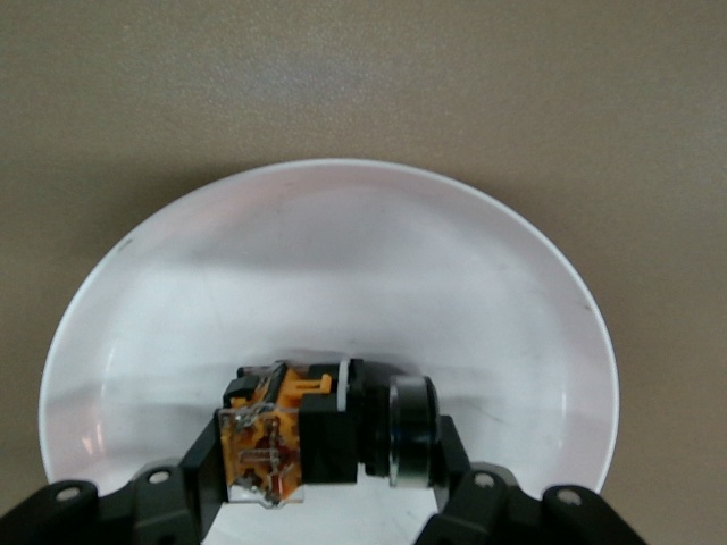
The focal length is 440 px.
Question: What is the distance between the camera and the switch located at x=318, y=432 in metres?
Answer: 0.130 m

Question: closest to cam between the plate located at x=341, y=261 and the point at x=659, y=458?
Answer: the plate located at x=341, y=261

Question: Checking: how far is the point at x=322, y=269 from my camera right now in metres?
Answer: 0.144 m

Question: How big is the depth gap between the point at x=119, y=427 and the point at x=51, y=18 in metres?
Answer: 0.026 m

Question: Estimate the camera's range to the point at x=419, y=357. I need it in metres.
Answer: 0.156 m

